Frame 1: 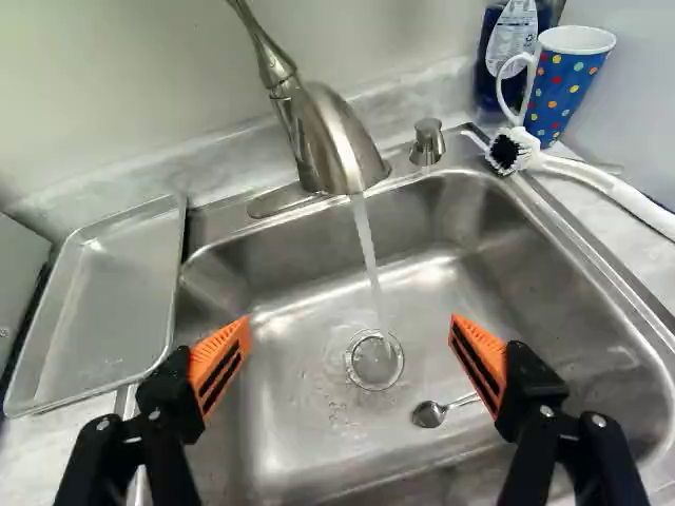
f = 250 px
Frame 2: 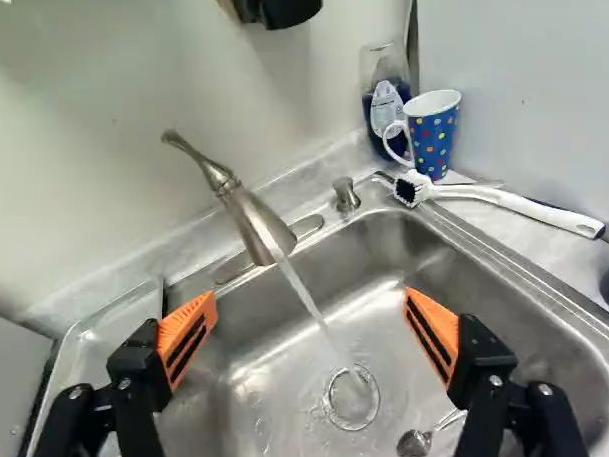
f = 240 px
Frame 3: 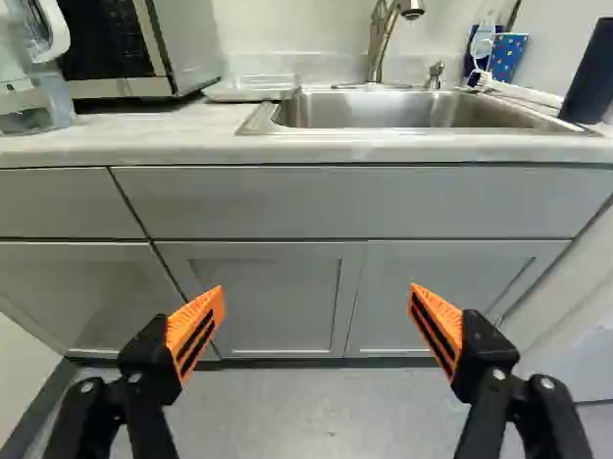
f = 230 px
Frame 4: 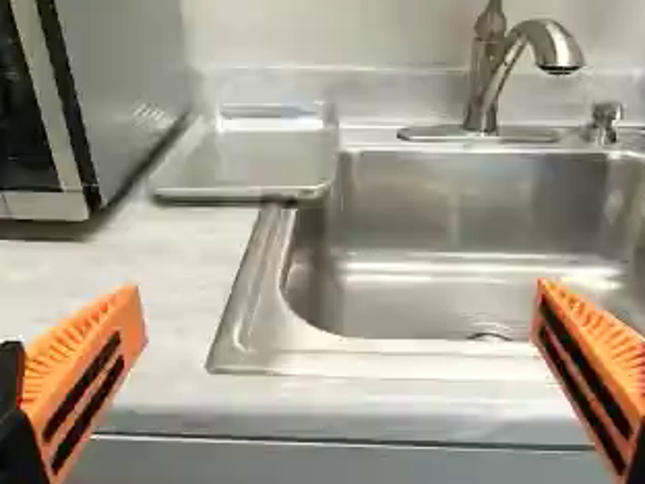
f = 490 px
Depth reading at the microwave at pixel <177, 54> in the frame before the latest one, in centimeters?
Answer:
Roughly 51.5 cm
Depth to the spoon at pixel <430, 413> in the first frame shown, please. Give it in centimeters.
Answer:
Roughly 42.1 cm
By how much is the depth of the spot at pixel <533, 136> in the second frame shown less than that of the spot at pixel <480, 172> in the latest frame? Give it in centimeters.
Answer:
43.3 cm
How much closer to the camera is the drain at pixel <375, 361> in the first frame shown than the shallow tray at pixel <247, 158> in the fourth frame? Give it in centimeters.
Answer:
24.6 cm
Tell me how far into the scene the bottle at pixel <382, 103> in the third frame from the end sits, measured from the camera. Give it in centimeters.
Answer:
Roughly 45.5 cm
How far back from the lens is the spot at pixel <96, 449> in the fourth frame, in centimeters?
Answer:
Roughly 40.5 cm
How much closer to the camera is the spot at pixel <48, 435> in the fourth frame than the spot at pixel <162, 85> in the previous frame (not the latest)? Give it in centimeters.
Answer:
36.3 cm
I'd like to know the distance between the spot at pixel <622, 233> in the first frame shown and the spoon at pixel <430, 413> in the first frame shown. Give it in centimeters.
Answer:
Roughly 37.3 cm
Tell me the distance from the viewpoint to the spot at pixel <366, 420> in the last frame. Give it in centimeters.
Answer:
Roughly 37.8 cm
